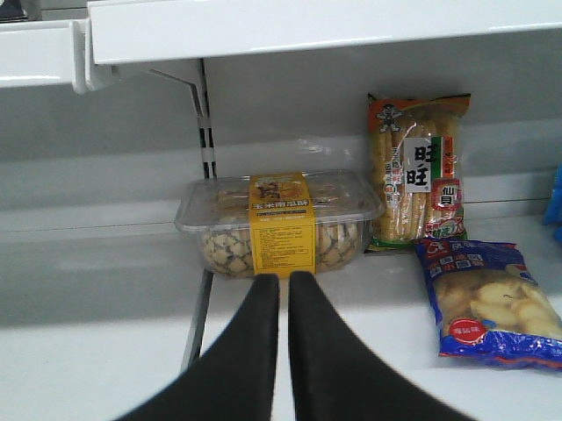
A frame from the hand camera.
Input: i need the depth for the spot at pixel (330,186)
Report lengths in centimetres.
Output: 56cm
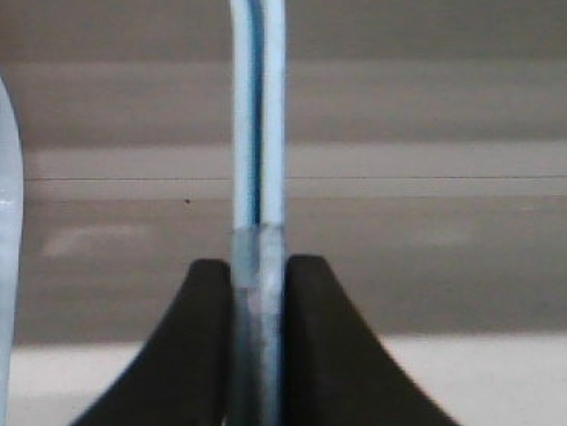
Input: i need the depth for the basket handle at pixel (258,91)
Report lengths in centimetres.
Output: 11cm
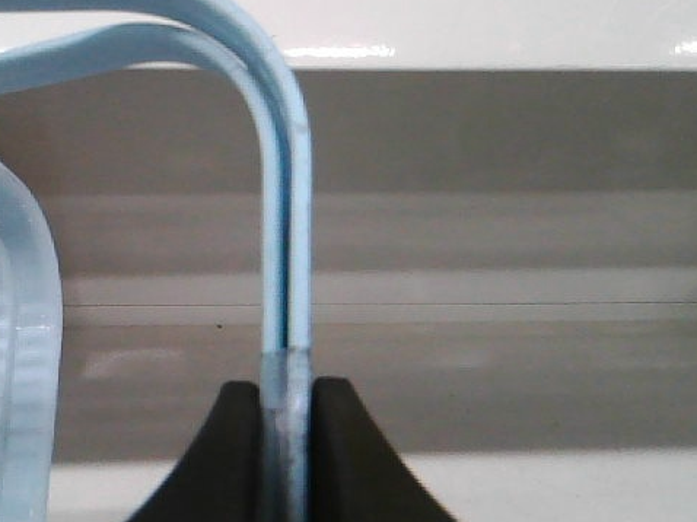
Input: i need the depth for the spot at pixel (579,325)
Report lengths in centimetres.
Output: 69cm
